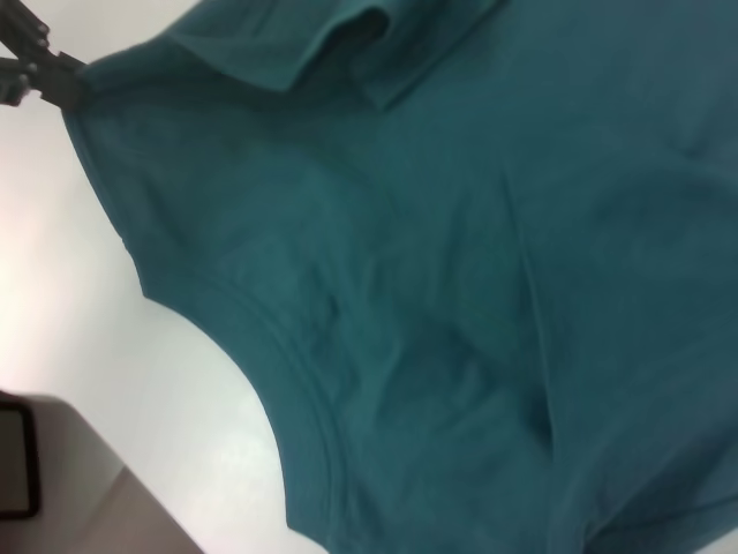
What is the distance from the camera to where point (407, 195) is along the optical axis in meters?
0.332

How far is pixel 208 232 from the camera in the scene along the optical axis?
0.361m

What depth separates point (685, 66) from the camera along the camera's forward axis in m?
0.309

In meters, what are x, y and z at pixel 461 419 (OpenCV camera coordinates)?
(0.036, 0.058, 0.289)

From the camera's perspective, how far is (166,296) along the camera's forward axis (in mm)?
360

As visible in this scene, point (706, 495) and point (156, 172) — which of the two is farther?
point (156, 172)

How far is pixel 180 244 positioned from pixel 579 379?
209 mm

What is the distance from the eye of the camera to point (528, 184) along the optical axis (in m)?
0.313

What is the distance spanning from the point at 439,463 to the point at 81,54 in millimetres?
356

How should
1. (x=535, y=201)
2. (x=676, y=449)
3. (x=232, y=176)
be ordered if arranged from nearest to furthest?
(x=676, y=449), (x=535, y=201), (x=232, y=176)

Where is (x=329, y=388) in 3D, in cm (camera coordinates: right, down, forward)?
(-2.1, 4.9, 31.4)

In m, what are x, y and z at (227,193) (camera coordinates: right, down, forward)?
(-0.077, -0.045, 0.364)

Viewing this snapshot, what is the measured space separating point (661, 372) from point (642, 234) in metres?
0.059

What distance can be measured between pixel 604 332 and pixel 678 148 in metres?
0.086

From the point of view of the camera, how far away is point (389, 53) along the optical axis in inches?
14.01

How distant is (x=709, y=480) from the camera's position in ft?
0.859

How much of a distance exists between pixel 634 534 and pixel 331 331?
0.492 ft

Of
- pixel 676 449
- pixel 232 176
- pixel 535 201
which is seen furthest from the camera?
pixel 232 176

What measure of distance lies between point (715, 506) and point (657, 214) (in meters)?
0.116

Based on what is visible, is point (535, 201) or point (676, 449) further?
point (535, 201)

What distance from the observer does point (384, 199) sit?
0.336 m

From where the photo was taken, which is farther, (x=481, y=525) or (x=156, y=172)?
(x=156, y=172)

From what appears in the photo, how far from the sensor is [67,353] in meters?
0.372
